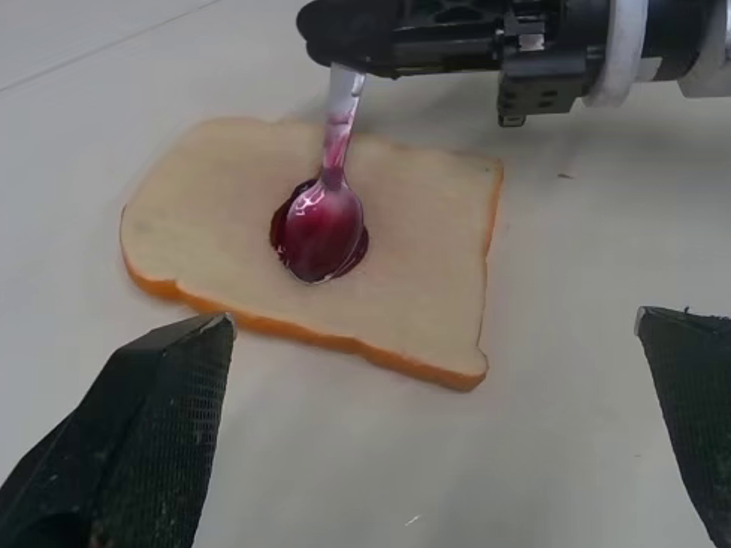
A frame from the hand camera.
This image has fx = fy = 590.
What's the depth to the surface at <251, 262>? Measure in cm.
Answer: 21.4 cm
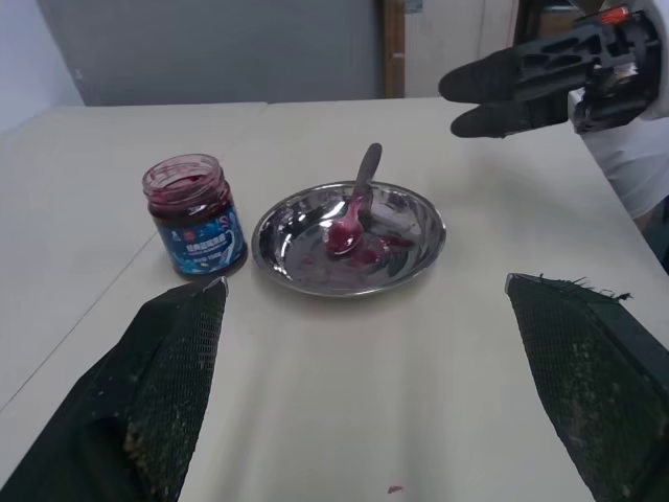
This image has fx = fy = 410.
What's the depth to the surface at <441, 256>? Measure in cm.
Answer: 30.8 cm
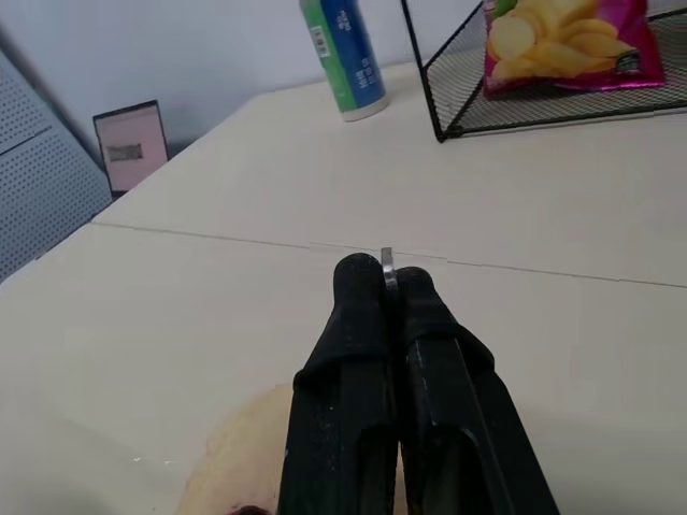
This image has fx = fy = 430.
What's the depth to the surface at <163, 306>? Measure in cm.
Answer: 35.6 cm
